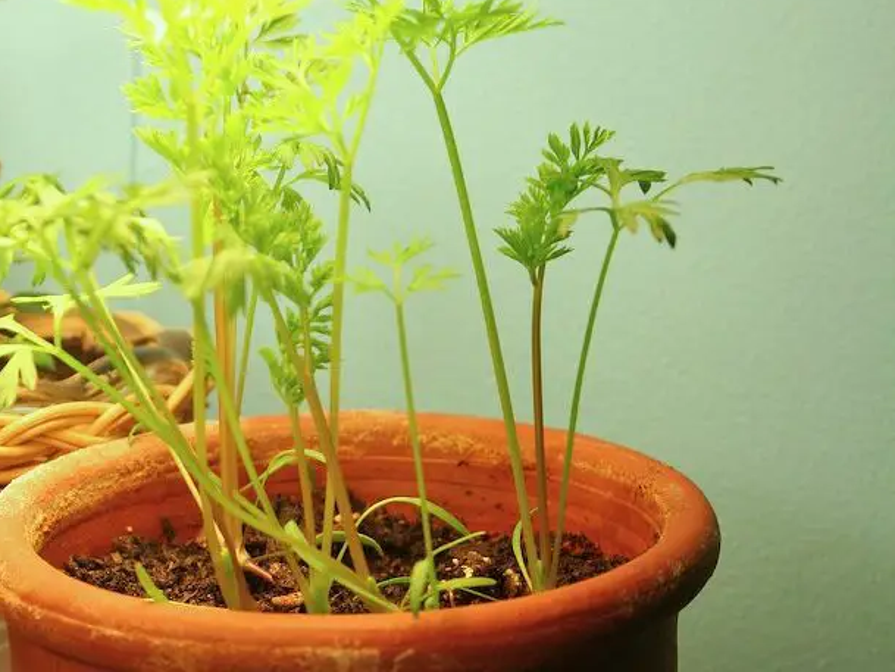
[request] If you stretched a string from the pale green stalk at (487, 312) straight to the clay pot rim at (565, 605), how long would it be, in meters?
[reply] About 0.070m.
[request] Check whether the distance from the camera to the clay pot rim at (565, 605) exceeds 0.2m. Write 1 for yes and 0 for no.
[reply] 1
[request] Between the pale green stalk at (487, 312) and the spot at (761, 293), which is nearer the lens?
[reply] Pretty sure it's the pale green stalk at (487, 312).
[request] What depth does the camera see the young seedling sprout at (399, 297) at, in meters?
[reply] About 0.328m.
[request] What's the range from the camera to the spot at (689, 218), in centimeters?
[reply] About 45.7cm from the camera.
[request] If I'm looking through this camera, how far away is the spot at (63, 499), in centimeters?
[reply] It's 38.1cm away.
